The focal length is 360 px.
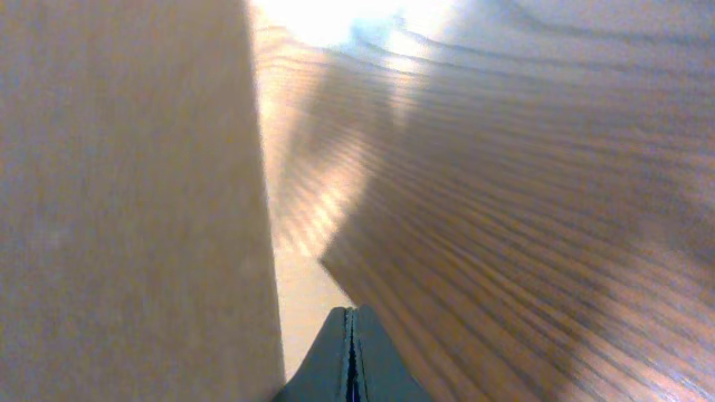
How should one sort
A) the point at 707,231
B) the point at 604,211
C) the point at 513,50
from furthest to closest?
the point at 513,50, the point at 604,211, the point at 707,231

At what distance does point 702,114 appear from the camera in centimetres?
13.5

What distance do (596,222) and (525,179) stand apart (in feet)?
0.132

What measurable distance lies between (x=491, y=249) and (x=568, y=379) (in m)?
0.064

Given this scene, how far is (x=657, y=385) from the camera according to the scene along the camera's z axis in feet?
0.392

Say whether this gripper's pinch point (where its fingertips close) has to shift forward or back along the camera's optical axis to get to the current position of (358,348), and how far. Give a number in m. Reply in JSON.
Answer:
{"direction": "back", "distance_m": 0.022}

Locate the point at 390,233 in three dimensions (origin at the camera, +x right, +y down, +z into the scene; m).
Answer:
(0.025, 0.023, 0.246)

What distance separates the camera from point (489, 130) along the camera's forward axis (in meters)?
0.210

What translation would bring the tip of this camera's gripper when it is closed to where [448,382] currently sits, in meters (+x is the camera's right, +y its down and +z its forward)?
(0.046, 0.055, 0.082)

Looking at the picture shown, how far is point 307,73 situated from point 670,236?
41.8cm

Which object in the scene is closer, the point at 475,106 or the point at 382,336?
the point at 382,336

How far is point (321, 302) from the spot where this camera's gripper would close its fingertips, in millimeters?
190

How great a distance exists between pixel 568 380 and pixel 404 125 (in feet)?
0.618

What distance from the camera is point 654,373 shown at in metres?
0.121

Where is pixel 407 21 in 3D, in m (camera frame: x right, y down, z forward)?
(0.047, -0.157, 0.320)

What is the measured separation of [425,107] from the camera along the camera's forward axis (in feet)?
0.858

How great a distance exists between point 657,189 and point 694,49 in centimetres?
6.0

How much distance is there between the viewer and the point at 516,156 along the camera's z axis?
19.0cm

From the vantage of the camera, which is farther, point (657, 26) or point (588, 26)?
point (588, 26)

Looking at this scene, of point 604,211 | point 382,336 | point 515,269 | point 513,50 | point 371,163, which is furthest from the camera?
point 371,163

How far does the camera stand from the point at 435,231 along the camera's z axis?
21.6 centimetres

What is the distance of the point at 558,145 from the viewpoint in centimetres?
17.4

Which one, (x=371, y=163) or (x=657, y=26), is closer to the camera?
(x=657, y=26)

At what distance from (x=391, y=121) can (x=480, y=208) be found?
0.120 meters

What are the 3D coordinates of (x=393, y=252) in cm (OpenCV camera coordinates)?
(2.6, 3.5, 23.7)

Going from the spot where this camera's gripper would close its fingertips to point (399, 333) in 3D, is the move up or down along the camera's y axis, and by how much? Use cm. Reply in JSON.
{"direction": "down", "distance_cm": 4.3}

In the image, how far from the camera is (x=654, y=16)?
0.524 feet
